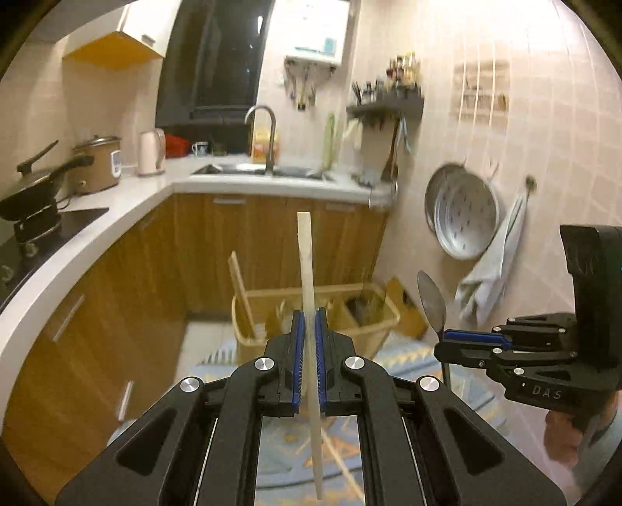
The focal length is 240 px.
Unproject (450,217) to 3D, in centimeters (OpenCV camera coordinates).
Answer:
(47.0, -13.5, 70.3)

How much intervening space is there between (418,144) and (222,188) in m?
0.854

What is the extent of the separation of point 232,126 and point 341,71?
79.5 centimetres

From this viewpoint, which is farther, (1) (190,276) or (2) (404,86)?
(1) (190,276)

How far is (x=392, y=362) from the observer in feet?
1.232

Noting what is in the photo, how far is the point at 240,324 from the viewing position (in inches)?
9.04

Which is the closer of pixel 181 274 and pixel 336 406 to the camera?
pixel 336 406

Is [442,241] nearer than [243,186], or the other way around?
[442,241]

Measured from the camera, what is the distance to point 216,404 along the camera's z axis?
0.202 feet

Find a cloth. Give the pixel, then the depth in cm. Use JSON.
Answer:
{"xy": [494, 273], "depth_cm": 45.7}

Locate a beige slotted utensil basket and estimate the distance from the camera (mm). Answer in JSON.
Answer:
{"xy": [383, 311], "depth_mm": 288}

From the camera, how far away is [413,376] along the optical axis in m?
0.351

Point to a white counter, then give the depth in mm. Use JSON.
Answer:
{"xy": [128, 195], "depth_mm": 665}

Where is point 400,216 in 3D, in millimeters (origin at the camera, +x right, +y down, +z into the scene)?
(411, -190, 1043)

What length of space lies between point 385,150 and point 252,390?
4.168 feet

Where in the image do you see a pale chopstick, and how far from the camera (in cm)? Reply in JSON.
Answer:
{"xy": [305, 257], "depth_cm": 13.4}

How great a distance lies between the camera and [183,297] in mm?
1151

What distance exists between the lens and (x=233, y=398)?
0.060m

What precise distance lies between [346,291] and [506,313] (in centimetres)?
52.7

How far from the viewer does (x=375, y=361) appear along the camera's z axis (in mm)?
376

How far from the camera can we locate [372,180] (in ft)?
3.641

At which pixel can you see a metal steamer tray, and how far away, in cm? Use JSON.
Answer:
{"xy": [463, 214], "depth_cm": 65.6}
